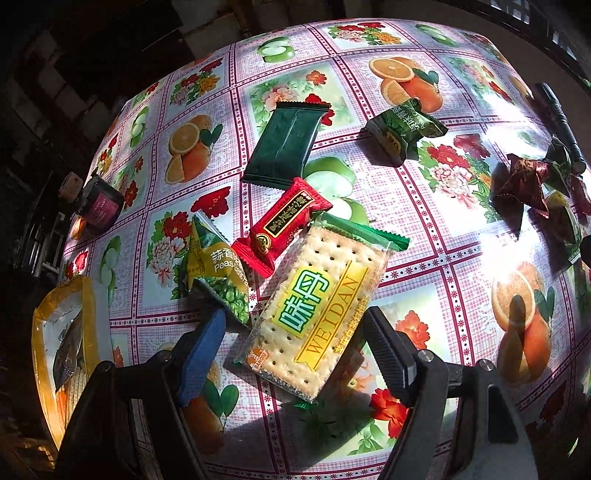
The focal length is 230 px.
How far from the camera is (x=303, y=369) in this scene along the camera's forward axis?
0.336 ft

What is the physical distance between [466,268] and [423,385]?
9.6 centimetres

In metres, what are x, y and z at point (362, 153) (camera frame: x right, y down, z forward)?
(0.055, -0.078, 0.168)

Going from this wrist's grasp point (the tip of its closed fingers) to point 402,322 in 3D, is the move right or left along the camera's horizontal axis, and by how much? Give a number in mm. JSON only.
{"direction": "right", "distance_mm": 62}

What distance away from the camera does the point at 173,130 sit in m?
0.23

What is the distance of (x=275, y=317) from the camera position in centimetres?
11.5

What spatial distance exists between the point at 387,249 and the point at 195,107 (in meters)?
0.28

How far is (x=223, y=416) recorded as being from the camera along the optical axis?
0.382ft

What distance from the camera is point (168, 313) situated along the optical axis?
157 mm

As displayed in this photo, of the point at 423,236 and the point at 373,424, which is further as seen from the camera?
the point at 423,236

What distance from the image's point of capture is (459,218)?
0.423ft

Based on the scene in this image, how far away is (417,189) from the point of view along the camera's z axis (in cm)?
14.5

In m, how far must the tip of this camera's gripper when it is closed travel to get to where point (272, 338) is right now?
0.03

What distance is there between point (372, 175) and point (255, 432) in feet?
0.65

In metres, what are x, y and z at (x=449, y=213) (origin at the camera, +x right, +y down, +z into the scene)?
(0.109, -0.025, 0.132)

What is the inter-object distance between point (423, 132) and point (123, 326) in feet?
1.02

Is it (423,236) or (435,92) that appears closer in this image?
(423,236)

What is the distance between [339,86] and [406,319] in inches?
8.51

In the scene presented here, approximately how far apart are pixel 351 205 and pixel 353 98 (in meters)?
0.12

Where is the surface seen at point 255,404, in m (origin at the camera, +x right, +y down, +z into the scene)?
(-0.025, 0.097, 0.117)

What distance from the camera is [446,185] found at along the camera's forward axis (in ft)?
0.46

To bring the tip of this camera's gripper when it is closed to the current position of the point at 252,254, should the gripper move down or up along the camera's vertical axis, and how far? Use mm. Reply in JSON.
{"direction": "up", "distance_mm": 31}

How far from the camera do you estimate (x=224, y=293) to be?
0.12 metres

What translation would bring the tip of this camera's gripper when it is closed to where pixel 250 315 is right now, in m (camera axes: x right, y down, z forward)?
(-0.028, 0.008, 0.009)

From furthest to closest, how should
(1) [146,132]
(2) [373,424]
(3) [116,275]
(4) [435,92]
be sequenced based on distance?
(1) [146,132] > (3) [116,275] > (4) [435,92] > (2) [373,424]

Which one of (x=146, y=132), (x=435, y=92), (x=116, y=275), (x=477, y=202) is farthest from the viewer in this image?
(x=146, y=132)

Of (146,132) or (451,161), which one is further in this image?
(146,132)
